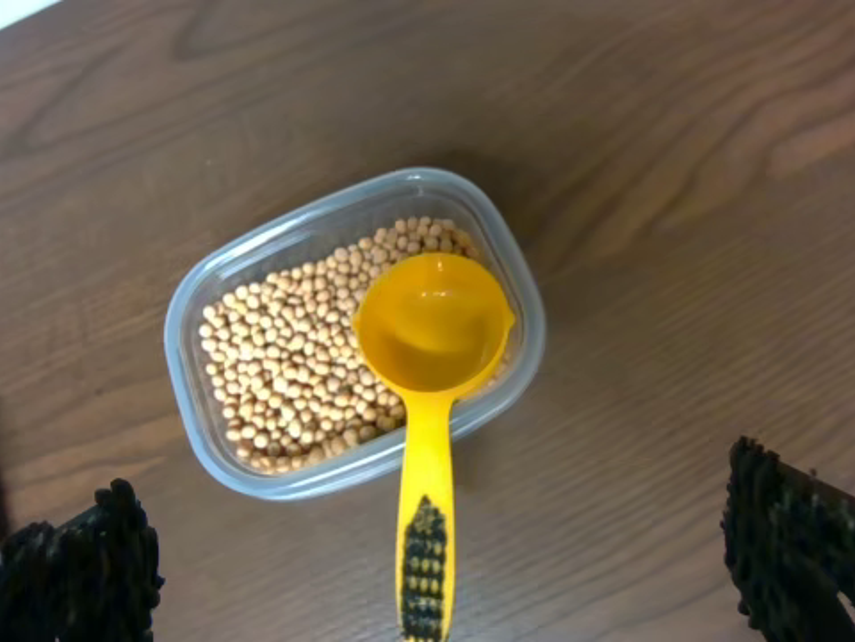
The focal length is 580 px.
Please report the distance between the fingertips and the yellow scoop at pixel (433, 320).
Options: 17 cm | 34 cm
17 cm
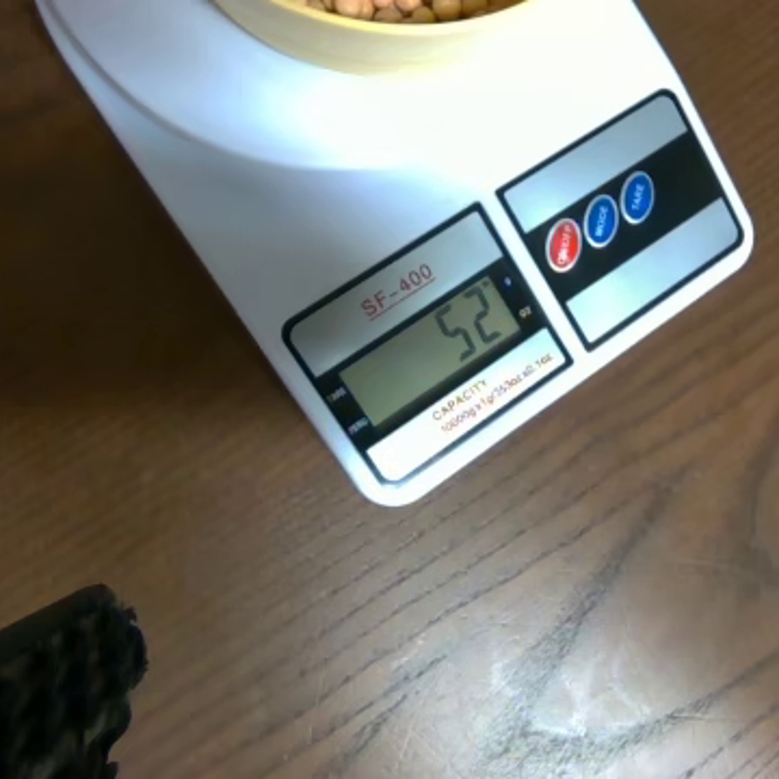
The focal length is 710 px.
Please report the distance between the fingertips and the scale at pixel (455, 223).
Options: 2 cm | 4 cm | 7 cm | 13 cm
13 cm
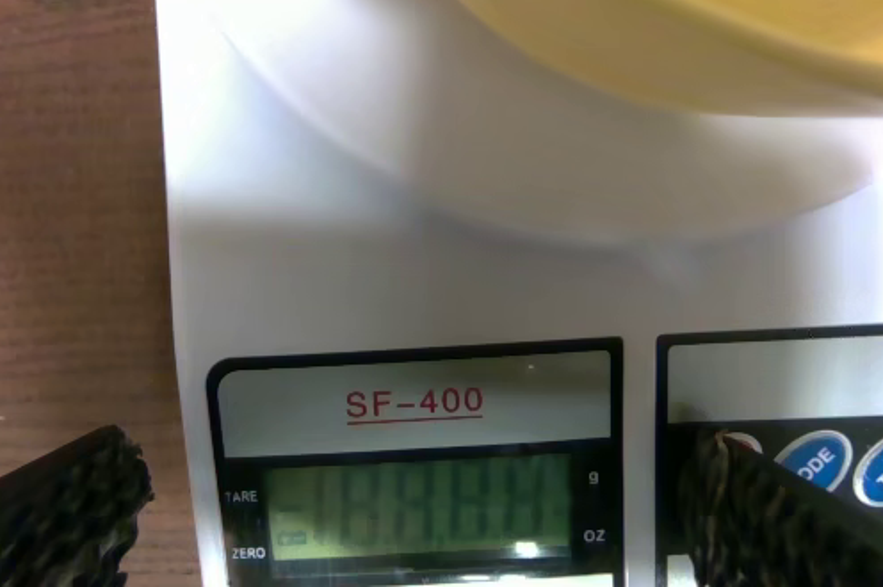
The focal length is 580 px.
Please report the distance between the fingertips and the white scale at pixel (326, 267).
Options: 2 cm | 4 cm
4 cm
